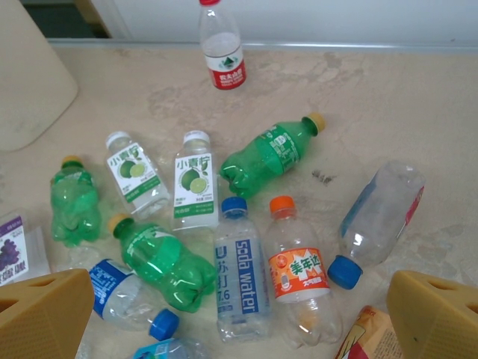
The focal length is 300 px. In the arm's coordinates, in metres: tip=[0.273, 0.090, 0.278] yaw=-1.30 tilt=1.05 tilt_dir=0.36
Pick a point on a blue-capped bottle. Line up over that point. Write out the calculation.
Blue-capped bottle: pixel (243, 298)
Going straight down, the gripper lands at: (280, 343)
Error right in the picture ≈ -0.031 m
Error up in the picture ≈ 0.035 m
Picture right, in the arm's axes = (cos(yaw), sin(yaw)) = (cos(-1.30), sin(-1.30)) = (0.267, -0.964)
Picture up, in the arm's axes = (-sin(yaw), cos(yaw)) = (0.964, 0.267)
Move = error right × picture right + error up × picture up = -0.031 × (0.267, -0.964) + 0.035 × (0.964, 0.267) = (0.025, 0.039) m
Target = tip + move = (0.273, 0.090) + (0.025, 0.039) = (0.298, 0.129) m
Distance to move = √(0.025² + 0.039²) = 0.046 m
Lined up before the move (within 0.02 m)? 0.046 ≥ 0.02, so no
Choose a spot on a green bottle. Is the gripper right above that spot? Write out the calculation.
Green bottle: pixel (274, 151)
Going straight down, the gripper lands at: (280, 343)
Error right in the picture ≈ 0.011 m (as if seen from straight overhead; perspective puts the point's pixel left of the landing spot)
Error up in the picture ≈ 0.210 m
Picture right, in the arm's axes = (cos(yaw), sin(yaw)) = (cos(-1.30), sin(-1.30)) = (0.267, -0.964)
Picture up, in the arm's axes = (-sin(yaw), cos(yaw)) = (0.964, 0.267)
Move = error right × picture right + error up × picture up = 0.011 × (0.267, -0.964) + 0.210 × (0.964, 0.267) = (0.205, 0.045) m
Target = tip + move = (0.273, 0.090) + (0.205, 0.045) = (0.478, 0.135) m
Distance to move = √(0.205² + 0.045²) = 0.210 m
Lined up (within 0.02 m)? 0.210 ≥ 0.02, so no
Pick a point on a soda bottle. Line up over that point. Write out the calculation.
Soda bottle: pixel (384, 209)
Going straight down, the gripper lands at: (280, 343)
Error right in the picture ≈ 0.125 m
Error up in the picture ≈ 0.124 m
Picture right, in the arm's axes = (cos(yaw), sin(yaw)) = (cos(-1.30), sin(-1.30)) = (0.267, -0.964)
Picture up, in the arm's axes = (-sin(yaw), cos(yaw)) = (0.964, 0.267)
Move = error right × picture right + error up × picture up = 0.125 × (0.267, -0.964) + 0.124 × (0.964, 0.267) = (0.153, -0.087) m
Target = tip + move = (0.273, 0.090) + (0.153, -0.087) = (0.426, 0.003) m
Distance to move = √(0.153² + (-0.087)²) = 0.176 m
Lined up before the move (within 0.02 m)? 0.176 ≥ 0.02, so no
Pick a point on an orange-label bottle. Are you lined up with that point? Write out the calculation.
Orange-label bottle: pixel (297, 271)
Going straight down, the gripper lands at: (280, 343)
Error right in the picture ≈ 0.025 m
Error up in the picture ≈ 0.059 m
Picture right, in the arm's axes = (cos(yaw), sin(yaw)) = (cos(-1.30), sin(-1.30)) = (0.267, -0.964)
Picture up, in the arm's axes = (-sin(yaw), cos(yaw)) = (0.964, 0.267)
Move = error right × picture right + error up × picture up = 0.025 × (0.267, -0.964) + 0.059 × (0.964, 0.267) = (0.064, -0.008) m
Target = tip + move = (0.273, 0.090) + (0.064, -0.008) = (0.337, 0.082) m
Distance to move = √(0.064² + (-0.008)²) = 0.064 m
Lined up (within 0.02 m)? 0.064 ≥ 0.02, so no
